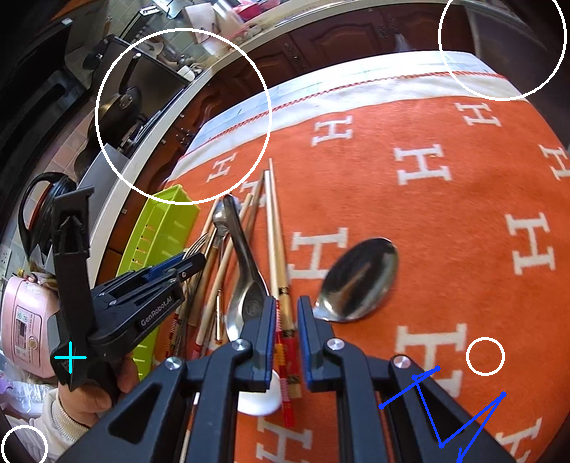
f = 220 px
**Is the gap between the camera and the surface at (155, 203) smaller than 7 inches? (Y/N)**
N

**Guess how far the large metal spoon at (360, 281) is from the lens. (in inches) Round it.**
5 inches

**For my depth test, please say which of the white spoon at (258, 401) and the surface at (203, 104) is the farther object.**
the surface at (203, 104)

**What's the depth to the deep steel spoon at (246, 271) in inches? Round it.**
7 inches

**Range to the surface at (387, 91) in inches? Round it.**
8 inches

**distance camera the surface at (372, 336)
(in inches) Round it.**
5 inches

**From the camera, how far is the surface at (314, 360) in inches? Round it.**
3 inches

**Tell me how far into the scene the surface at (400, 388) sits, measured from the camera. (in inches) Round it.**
2 inches

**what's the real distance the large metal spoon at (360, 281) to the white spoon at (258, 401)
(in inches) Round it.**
4 inches

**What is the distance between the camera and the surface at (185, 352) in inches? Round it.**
7 inches

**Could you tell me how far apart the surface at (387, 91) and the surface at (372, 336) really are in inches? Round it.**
11 inches

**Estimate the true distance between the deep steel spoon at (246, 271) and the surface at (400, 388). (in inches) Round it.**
6 inches

